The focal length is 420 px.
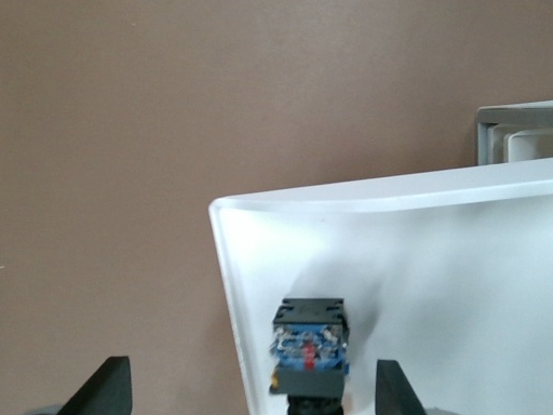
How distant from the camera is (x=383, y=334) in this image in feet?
0.702

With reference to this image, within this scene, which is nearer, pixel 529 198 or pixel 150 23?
pixel 529 198

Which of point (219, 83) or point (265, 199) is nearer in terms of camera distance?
point (265, 199)

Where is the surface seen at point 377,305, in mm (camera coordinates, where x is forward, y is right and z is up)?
(210, 51, -50)

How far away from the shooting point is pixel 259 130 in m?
0.412

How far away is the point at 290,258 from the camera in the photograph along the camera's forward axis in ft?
0.694

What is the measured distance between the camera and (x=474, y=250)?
19.4 centimetres

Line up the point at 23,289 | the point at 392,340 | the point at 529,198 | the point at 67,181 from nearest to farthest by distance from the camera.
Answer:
the point at 529,198 → the point at 392,340 → the point at 67,181 → the point at 23,289

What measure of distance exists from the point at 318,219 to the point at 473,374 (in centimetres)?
11.7

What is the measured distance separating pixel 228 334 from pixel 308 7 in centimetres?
34.9

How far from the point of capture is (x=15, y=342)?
525 millimetres

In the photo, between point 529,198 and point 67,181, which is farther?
point 67,181

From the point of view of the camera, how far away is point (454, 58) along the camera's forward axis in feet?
1.212

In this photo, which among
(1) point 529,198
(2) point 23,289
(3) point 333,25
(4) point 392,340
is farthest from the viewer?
(2) point 23,289

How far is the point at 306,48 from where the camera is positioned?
38.7 cm

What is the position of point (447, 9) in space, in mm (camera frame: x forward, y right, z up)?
(361, 149, 172)

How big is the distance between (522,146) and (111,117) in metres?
0.373

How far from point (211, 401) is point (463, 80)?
0.447 meters

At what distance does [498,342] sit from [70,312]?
468 millimetres

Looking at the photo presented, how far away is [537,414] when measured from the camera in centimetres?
21.4

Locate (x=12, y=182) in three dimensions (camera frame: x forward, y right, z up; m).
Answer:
(0.469, -0.294, 0.028)

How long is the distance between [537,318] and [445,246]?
60mm

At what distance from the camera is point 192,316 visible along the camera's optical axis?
18.74 inches
